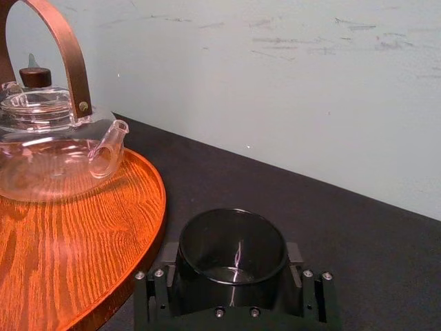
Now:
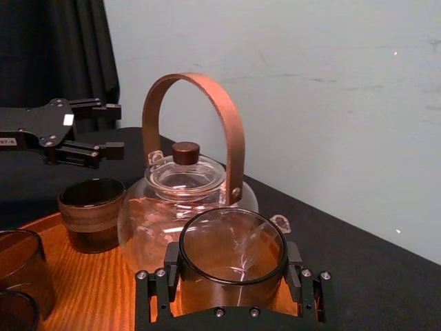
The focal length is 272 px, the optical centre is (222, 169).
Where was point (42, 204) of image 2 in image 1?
out of view
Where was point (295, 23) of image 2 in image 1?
out of view
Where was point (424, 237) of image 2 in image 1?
[263, 147]
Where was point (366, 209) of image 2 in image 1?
[226, 133]
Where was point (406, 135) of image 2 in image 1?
[243, 64]
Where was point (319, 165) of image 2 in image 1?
[188, 99]
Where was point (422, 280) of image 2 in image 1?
[256, 175]
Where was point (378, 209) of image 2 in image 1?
[233, 130]
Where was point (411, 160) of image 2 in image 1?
[249, 85]
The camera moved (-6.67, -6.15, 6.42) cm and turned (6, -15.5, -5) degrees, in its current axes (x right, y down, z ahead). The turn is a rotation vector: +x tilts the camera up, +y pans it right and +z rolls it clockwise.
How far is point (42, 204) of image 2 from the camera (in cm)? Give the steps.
In image 1: out of view, so can't triangulate
Estimated depth ≈ 40.4 cm
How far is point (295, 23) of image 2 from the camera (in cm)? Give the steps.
In image 1: out of view, so can't triangulate
Estimated depth ≈ 38.0 cm
